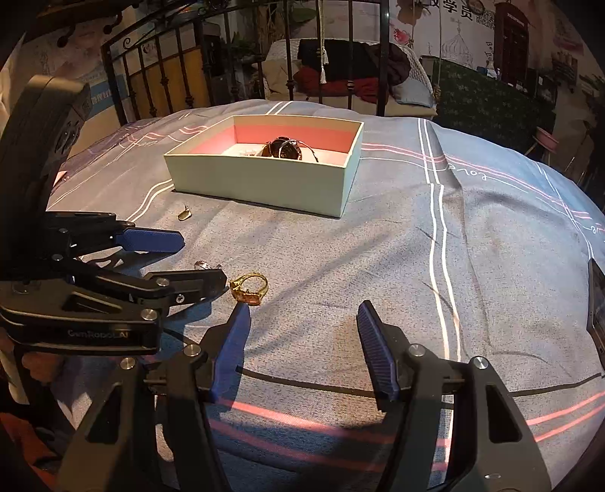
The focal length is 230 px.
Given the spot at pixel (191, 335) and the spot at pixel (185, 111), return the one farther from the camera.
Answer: The spot at pixel (185, 111), by depth.
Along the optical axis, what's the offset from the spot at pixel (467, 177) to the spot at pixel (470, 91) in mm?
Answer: The spot at pixel (470, 91) sits 1189 mm further back.
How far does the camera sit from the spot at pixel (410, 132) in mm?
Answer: About 349 mm from the camera.
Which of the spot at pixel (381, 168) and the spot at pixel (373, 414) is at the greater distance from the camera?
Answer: The spot at pixel (381, 168) is more distant.
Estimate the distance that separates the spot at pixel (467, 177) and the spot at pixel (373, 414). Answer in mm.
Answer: My estimate is 279 mm.
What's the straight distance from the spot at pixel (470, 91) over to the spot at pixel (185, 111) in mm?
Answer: Straight line: 2410 mm.
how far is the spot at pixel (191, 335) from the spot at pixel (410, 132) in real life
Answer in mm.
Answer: That's roughly 430 mm.
